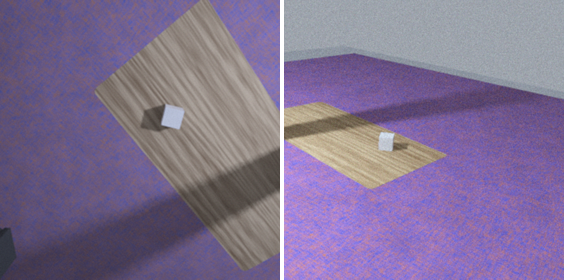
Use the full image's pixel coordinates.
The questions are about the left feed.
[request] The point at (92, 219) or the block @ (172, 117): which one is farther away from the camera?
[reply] the point at (92, 219)
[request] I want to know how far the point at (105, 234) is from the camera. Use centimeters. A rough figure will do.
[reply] roughly 47 cm
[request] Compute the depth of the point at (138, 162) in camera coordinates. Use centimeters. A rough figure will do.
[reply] roughly 42 cm
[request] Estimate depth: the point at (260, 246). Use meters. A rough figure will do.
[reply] roughly 0.45 m
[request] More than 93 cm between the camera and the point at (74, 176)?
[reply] no
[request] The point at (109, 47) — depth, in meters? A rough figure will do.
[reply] roughly 0.37 m
